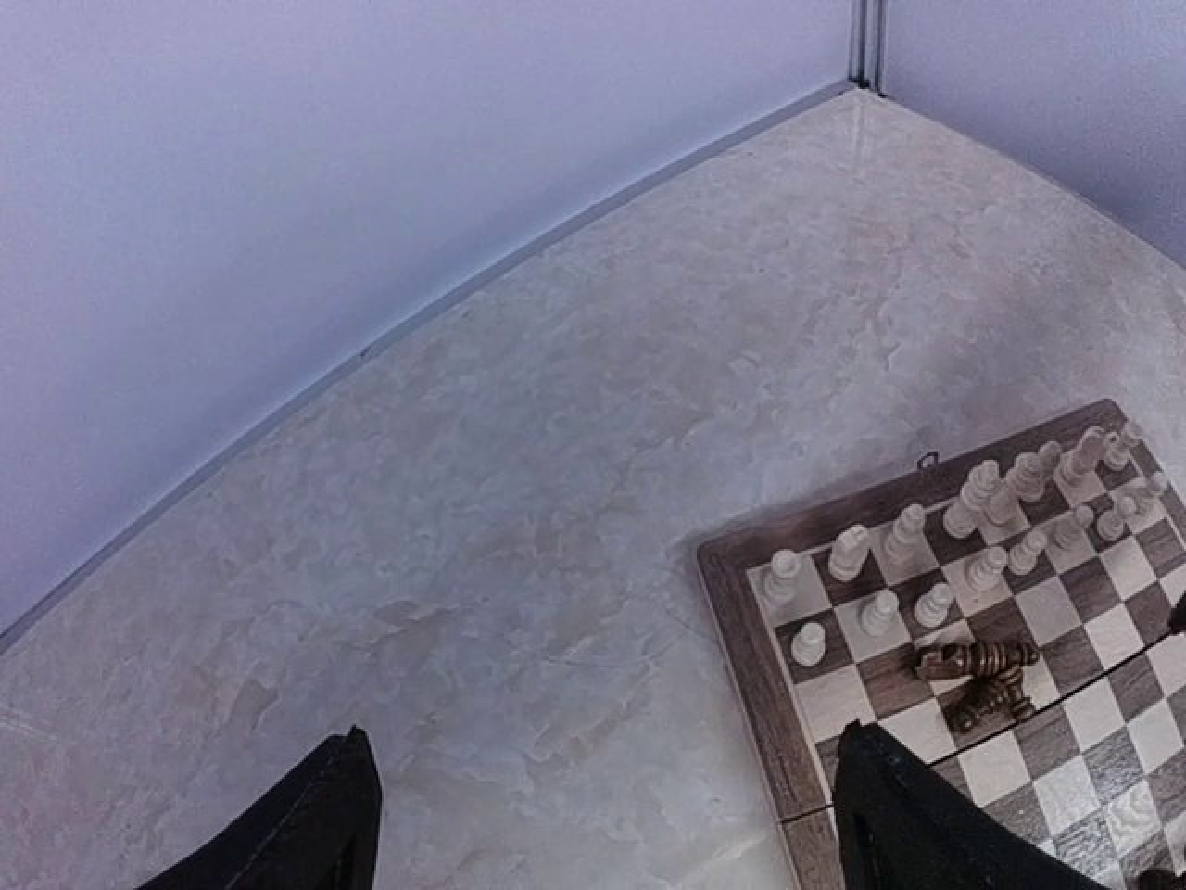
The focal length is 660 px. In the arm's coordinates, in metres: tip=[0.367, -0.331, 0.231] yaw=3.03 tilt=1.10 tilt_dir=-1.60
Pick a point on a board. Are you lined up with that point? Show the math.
Board: at (1094, 603)
Going straight down, the gripper lands at: (678, 830)
Gap right in the picture ≈ 0.225 m
Gap up in the picture ≈ 0.072 m
Picture right, in the arm's axes = (cos(yaw), sin(yaw)) = (cos(3.03), sin(3.03)) = (-0.994, 0.111)
Picture up, in the arm's axes = (-sin(yaw), cos(yaw)) = (-0.111, -0.994)
Move = gap right × picture right + gap up × picture up = 0.225 × (-0.994, 0.111) + 0.072 × (-0.111, -0.994) = (-0.232, -0.047) m
Goal = tip + move = (0.367, -0.331) + (-0.232, -0.047) = (0.135, -0.378) m
Distance to move = √((-0.232)² + (-0.047)²) = 0.237 m
Lined up (within 0.02 m)? 0.237 ≥ 0.02, so no
